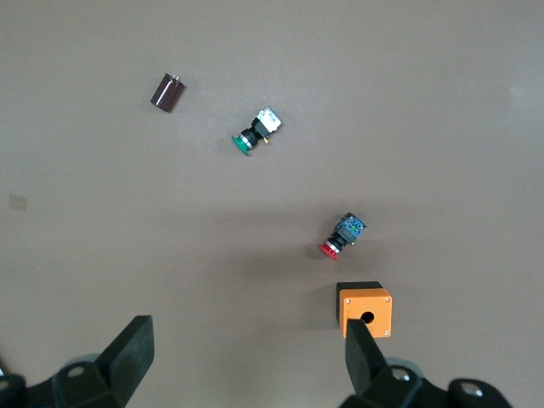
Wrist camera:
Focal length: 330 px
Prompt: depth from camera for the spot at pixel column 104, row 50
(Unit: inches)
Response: 20.1 inches

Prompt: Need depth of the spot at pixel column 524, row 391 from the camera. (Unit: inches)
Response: 24.2 inches

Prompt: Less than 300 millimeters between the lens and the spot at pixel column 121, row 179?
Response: no

